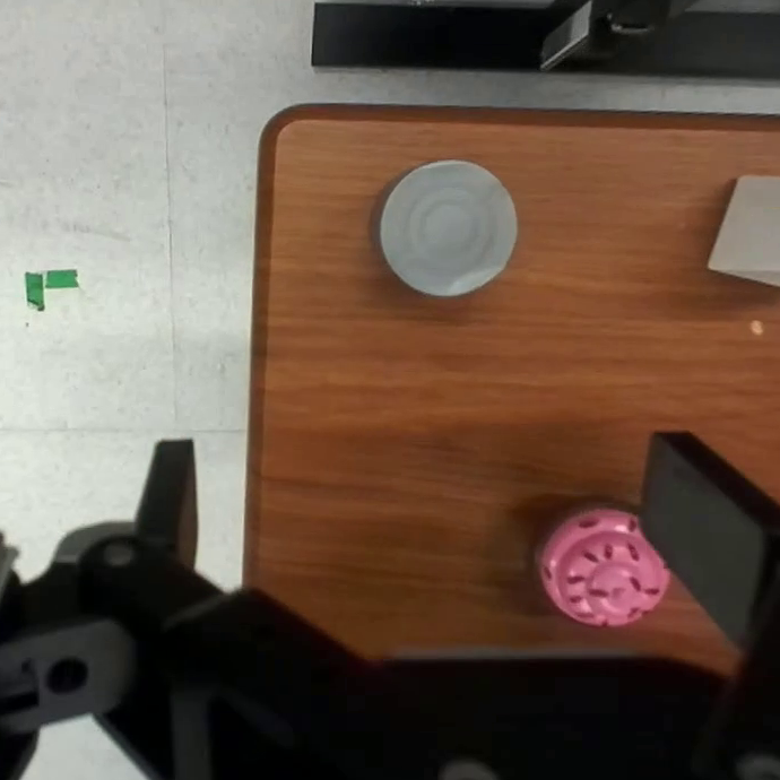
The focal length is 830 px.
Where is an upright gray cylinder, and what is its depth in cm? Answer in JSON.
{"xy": [448, 231], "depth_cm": 26.8}
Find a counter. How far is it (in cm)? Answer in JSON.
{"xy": [388, 413], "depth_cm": 34.1}
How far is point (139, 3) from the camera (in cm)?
101.5
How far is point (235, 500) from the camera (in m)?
1.14
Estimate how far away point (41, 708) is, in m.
0.11
